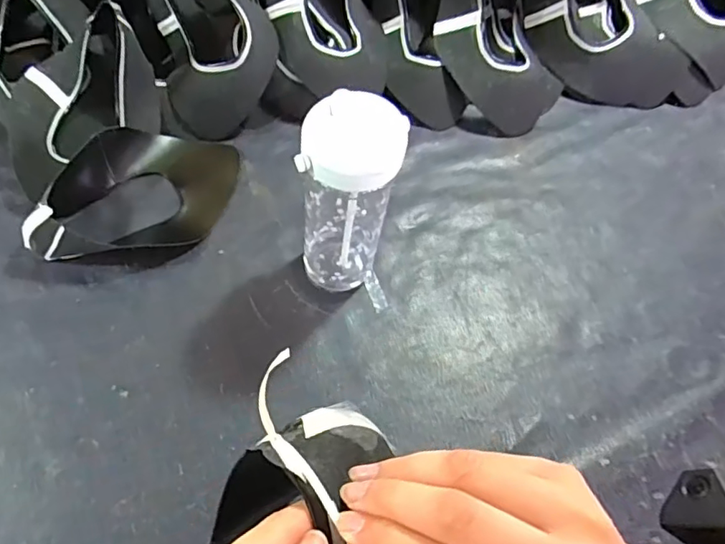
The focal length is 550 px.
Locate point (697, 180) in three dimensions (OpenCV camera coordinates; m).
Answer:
(0.411, -0.111, 0.755)

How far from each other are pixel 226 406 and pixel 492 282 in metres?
0.33

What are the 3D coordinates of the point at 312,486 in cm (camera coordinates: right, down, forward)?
(-1.9, 8.2, 20.6)

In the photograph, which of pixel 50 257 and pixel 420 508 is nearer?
pixel 420 508

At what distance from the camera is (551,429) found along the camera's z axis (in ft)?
1.87

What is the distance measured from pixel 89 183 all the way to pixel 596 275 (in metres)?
0.60

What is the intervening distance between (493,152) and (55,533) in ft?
2.20

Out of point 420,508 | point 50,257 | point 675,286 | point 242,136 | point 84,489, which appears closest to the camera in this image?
point 420,508

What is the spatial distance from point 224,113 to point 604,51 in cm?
50.6

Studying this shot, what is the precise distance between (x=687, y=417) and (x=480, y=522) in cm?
50.5

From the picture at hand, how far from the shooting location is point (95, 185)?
2.112ft

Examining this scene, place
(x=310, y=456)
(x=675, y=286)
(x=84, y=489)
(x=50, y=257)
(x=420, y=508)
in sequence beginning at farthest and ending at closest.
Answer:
(x=675, y=286) > (x=50, y=257) > (x=84, y=489) > (x=310, y=456) > (x=420, y=508)

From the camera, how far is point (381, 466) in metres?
0.21

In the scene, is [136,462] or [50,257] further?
[50,257]

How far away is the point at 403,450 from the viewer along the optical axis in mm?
547

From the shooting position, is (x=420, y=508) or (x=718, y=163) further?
(x=718, y=163)

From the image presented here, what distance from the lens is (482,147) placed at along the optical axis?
2.548 ft

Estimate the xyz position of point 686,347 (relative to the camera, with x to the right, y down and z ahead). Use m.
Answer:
(0.344, 0.083, 0.635)

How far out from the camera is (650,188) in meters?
0.73

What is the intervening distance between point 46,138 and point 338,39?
15.77 inches

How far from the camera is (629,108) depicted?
2.722ft

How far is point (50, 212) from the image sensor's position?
1.824ft

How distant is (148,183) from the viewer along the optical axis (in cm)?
67.5
